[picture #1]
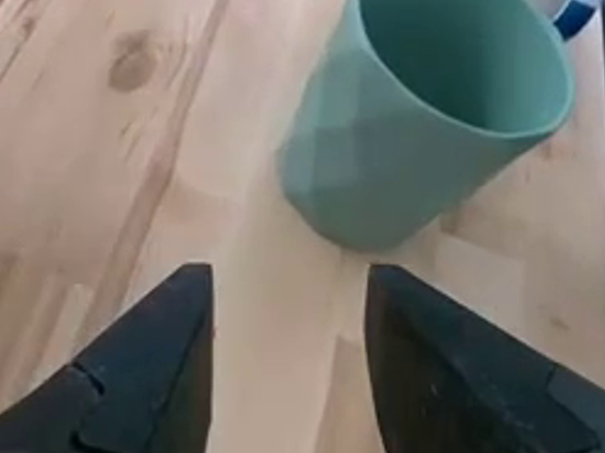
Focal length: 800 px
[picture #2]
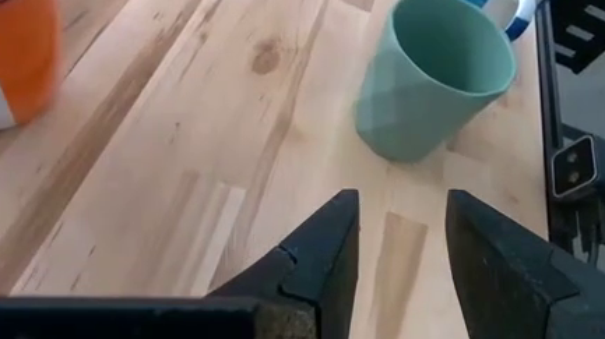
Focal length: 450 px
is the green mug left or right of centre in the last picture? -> right
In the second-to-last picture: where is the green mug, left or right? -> right
